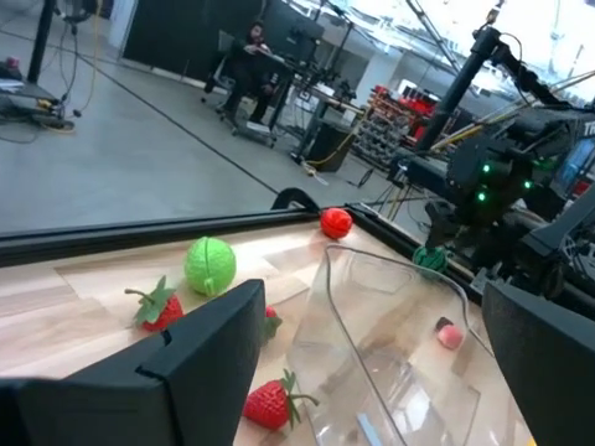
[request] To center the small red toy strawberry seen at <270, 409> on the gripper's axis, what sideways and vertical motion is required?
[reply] 5.5 cm left, 14.5 cm down
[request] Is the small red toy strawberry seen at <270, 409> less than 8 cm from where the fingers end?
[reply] No
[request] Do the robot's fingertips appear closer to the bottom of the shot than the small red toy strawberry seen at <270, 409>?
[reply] No
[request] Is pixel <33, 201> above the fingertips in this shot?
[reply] Yes
